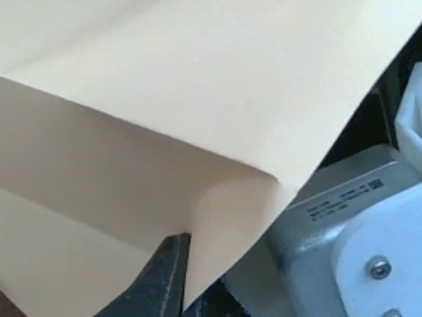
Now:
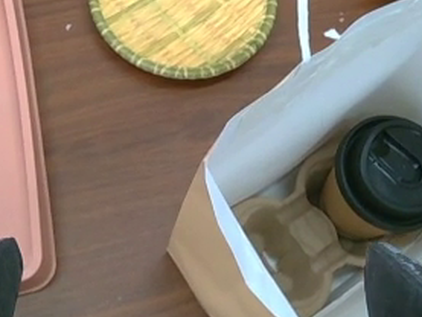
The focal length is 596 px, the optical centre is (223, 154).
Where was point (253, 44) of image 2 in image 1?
out of view
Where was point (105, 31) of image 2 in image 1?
out of view
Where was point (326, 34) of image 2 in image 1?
out of view
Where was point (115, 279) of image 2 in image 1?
out of view
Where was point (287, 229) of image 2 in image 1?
hidden
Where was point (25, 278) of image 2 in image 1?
out of view
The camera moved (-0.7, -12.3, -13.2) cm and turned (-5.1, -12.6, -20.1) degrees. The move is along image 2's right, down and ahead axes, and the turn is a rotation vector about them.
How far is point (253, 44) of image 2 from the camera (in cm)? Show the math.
In image 1: out of view, so can't triangulate
Depth ≈ 55.9 cm
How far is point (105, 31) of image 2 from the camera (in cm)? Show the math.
In image 1: out of view, so can't triangulate
Depth ≈ 54.0 cm
